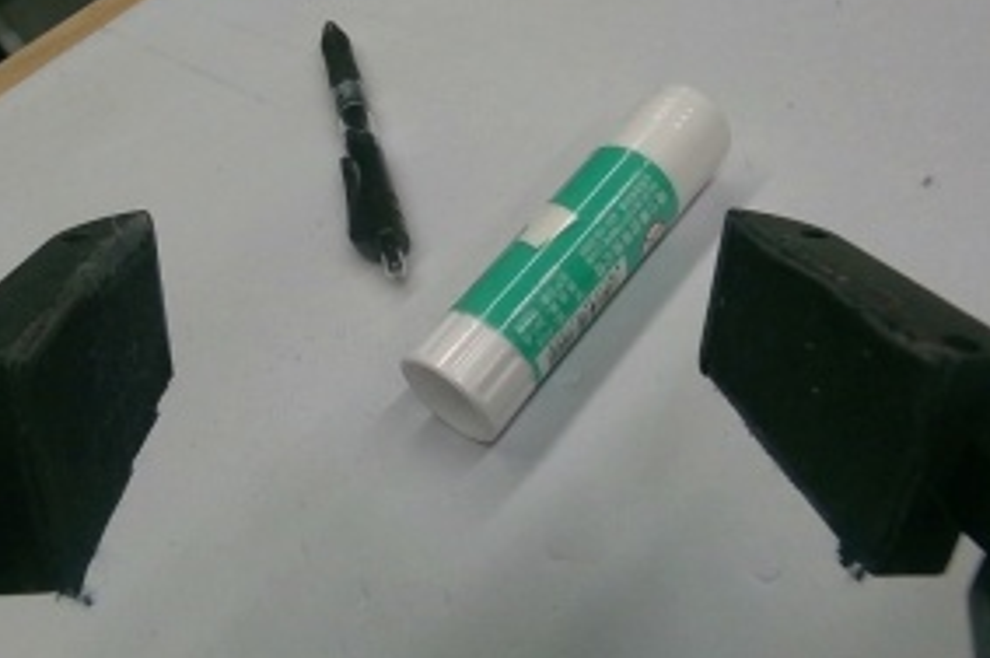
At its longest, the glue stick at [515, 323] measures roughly 10 cm.
